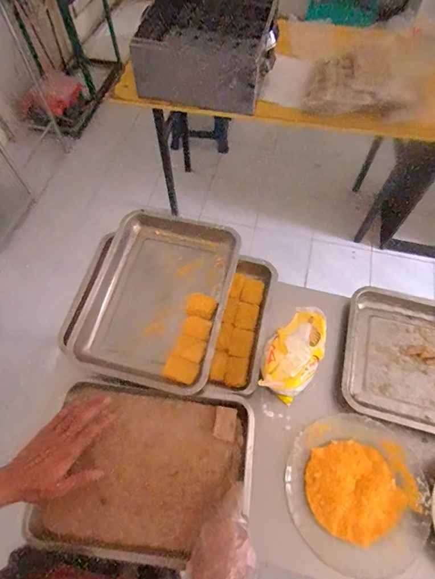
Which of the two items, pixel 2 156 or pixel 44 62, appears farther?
pixel 44 62

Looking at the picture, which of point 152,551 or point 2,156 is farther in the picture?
point 2,156

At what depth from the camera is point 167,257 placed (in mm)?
733

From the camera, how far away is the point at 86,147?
2.04m

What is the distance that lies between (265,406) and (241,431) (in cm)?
6.8

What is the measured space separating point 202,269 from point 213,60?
109.1cm

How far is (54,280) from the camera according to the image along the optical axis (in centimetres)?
180.7

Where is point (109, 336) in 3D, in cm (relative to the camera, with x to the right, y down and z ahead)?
(-20.5, 9.0, 66.6)

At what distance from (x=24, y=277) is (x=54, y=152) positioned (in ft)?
2.45

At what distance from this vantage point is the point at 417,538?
519mm

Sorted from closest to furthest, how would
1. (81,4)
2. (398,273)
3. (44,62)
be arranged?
(398,273), (44,62), (81,4)

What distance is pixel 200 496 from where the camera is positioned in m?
0.57

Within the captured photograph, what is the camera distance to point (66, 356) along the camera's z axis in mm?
1807

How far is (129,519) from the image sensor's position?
0.56 metres

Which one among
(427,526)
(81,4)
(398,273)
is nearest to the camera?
(427,526)

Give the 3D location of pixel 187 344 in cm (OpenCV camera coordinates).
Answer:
(-5.6, 10.1, 64.5)

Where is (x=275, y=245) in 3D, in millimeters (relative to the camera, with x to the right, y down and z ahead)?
(307, -231, 1861)

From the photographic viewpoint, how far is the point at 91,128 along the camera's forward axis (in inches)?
83.35

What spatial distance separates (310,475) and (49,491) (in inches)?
16.12

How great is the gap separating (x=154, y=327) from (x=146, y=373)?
88mm

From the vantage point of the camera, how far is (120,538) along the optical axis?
0.55 m

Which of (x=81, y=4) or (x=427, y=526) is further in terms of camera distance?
(x=81, y=4)

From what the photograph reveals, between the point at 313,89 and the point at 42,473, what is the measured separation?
116.9cm
